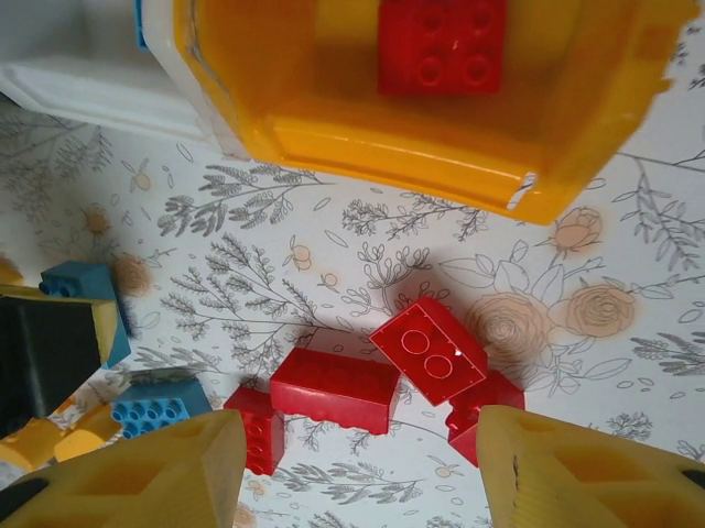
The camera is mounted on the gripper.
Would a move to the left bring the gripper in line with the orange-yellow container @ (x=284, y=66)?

Yes

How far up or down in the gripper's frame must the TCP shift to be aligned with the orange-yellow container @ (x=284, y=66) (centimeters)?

Up by 7.1 cm

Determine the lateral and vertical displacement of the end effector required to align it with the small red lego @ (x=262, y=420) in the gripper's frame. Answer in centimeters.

Left by 5.5 cm / down by 11.8 cm

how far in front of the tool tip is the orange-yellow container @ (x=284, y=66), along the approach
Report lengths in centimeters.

Around 11.6 cm

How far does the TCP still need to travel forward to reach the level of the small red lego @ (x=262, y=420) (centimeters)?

Around 12.0 cm

